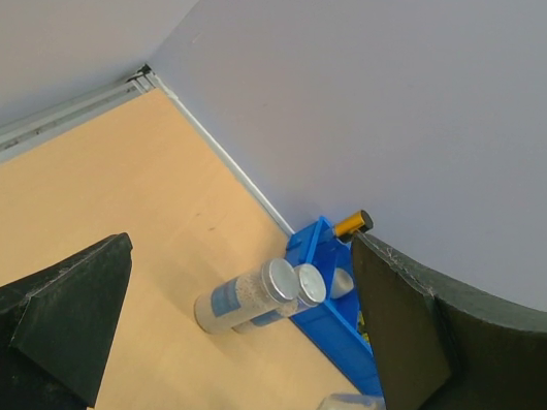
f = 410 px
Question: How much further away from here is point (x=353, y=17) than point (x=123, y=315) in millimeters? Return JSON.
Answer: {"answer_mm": 158}

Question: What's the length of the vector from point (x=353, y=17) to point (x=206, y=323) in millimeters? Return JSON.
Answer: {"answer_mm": 521}

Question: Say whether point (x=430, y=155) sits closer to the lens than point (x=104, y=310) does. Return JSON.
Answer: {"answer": false}

